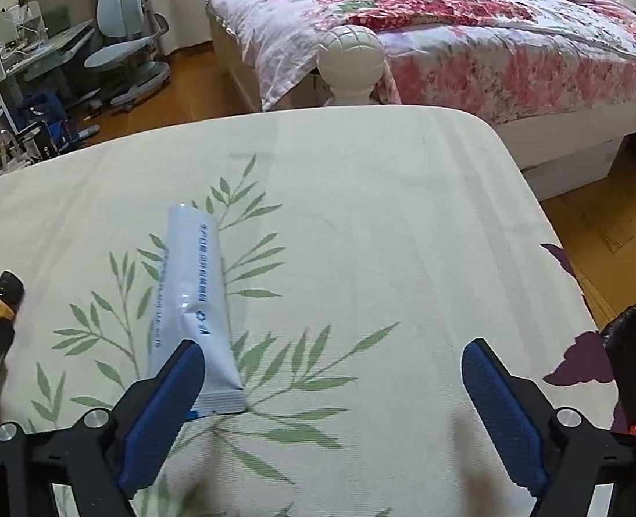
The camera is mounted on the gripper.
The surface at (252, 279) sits 17.2 cm from the camera.
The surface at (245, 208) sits 20.3 cm from the camera.
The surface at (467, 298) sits 15.6 cm from the camera.
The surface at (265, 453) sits 11.9 cm from the camera.
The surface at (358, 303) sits 15.9 cm from the camera.
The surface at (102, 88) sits 196.1 cm from the camera.
